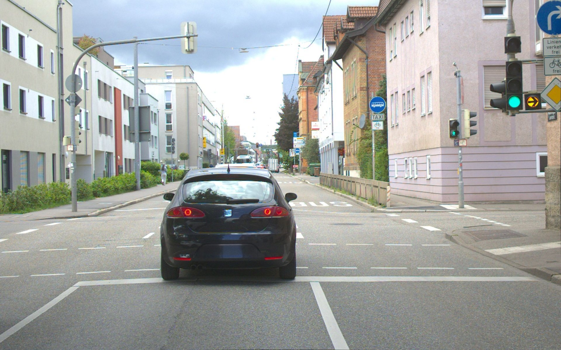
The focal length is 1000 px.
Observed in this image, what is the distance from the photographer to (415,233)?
2129 cm

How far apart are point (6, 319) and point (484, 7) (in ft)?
80.5

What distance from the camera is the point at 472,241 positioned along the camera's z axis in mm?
18830

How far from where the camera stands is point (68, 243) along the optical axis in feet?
64.6

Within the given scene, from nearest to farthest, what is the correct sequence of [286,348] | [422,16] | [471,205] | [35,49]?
1. [286,348]
2. [471,205]
3. [422,16]
4. [35,49]

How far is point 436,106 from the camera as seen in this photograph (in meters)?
34.0

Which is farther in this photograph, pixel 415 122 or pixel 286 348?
pixel 415 122

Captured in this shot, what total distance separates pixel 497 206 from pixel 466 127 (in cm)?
267

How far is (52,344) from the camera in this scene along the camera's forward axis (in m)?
8.70

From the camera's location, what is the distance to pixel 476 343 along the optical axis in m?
8.50

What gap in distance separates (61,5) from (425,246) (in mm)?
47195

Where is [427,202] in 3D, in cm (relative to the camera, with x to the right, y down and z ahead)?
(511, 106, 3447)

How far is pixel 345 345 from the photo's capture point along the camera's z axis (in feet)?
28.0

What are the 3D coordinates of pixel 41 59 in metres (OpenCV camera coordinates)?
(-12.89, -6.05, 54.49)

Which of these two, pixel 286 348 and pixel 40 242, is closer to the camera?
pixel 286 348

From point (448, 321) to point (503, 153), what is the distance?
22827mm

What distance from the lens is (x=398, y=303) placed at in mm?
10964

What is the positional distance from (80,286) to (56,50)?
47.8m

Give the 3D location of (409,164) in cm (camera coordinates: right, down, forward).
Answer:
(536, -29, 4113)

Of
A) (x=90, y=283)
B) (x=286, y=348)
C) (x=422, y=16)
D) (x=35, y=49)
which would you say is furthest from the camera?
(x=35, y=49)

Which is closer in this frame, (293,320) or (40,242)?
(293,320)

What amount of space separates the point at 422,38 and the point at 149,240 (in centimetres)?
1983

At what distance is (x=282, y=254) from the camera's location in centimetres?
1197
